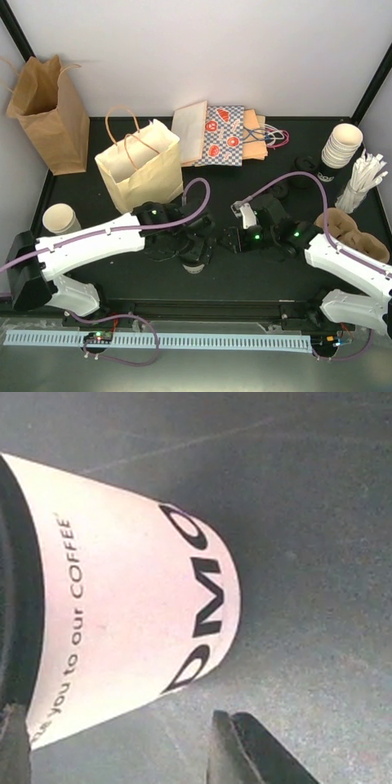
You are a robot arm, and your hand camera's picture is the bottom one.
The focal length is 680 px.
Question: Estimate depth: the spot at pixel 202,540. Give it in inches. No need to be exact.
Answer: 8 in

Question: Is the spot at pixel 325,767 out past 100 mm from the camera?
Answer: yes

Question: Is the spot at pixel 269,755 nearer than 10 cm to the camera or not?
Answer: yes

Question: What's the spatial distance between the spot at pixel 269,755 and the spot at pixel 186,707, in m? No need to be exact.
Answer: 0.16 m

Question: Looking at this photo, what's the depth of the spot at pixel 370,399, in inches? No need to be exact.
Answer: 8 in

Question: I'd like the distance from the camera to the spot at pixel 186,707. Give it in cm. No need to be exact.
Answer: 24 cm

